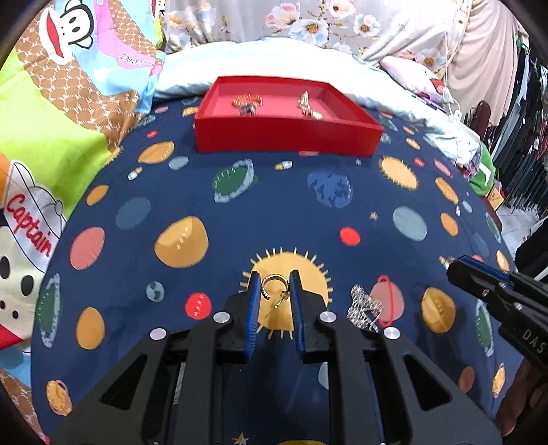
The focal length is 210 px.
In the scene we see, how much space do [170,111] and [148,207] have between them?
0.267 meters

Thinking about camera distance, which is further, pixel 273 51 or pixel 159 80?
pixel 273 51

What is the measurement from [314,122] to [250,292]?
0.204m

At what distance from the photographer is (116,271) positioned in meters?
0.135

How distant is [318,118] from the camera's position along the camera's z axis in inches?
8.70

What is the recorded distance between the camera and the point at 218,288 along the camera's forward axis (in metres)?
0.142

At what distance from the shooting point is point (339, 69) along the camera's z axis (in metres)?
0.656

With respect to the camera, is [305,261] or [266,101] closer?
[305,261]

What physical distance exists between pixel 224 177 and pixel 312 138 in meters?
0.117

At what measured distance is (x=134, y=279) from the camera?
0.134m

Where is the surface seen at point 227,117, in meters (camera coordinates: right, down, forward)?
(-0.051, -0.115, 0.207)

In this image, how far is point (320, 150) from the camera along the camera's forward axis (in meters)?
0.259

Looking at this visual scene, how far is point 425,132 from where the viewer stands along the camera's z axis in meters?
0.486

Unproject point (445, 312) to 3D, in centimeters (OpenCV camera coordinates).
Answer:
(16.2, 8.6, 13.7)

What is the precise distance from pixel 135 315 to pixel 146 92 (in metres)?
0.424

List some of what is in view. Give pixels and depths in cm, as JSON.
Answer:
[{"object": "red tray", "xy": [288, 137], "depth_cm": 23.8}, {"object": "navy planet-print sheet", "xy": [260, 212], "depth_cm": 18.9}]

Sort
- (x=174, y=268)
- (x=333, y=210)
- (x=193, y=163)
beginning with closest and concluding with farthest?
1. (x=174, y=268)
2. (x=333, y=210)
3. (x=193, y=163)

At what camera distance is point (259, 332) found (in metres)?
0.126
